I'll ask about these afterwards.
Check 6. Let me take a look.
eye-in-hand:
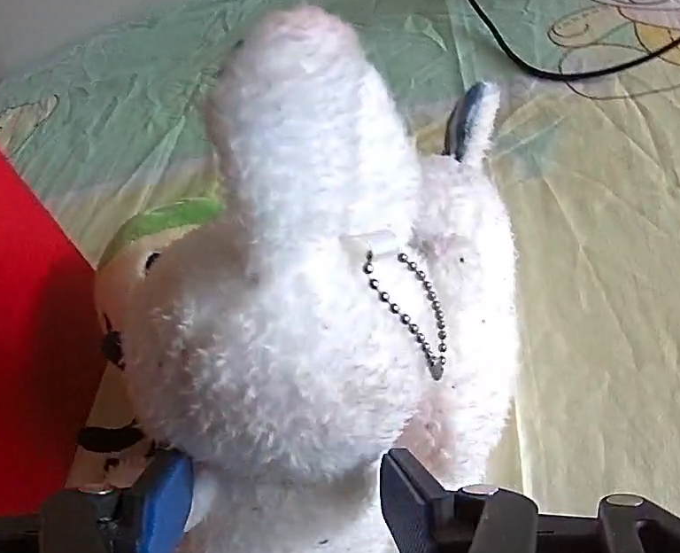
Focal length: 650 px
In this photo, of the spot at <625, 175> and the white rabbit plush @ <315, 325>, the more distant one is the spot at <625, 175>.
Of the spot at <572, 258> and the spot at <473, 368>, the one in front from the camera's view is the spot at <473, 368>.
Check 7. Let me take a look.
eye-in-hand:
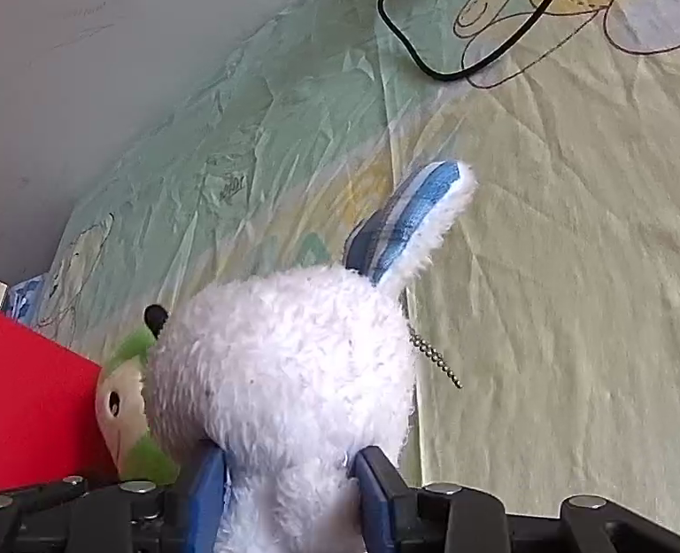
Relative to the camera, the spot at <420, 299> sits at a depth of 29 cm.
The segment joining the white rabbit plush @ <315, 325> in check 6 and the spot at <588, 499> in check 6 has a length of 13 cm.
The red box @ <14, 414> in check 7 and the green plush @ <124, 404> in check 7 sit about 8 cm from each other.
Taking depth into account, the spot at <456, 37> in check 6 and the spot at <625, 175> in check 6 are 17 cm apart.
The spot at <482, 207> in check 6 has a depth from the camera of 16 cm.
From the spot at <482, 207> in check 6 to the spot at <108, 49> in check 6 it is 57 cm.
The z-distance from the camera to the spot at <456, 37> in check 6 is 40 cm.
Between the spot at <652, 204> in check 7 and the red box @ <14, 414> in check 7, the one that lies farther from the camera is the red box @ <14, 414> in check 7.
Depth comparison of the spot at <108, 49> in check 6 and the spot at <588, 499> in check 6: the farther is the spot at <108, 49> in check 6.
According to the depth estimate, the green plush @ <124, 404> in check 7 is 29 cm from the camera.
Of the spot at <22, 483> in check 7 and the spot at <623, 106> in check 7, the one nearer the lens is the spot at <623, 106> in check 7.
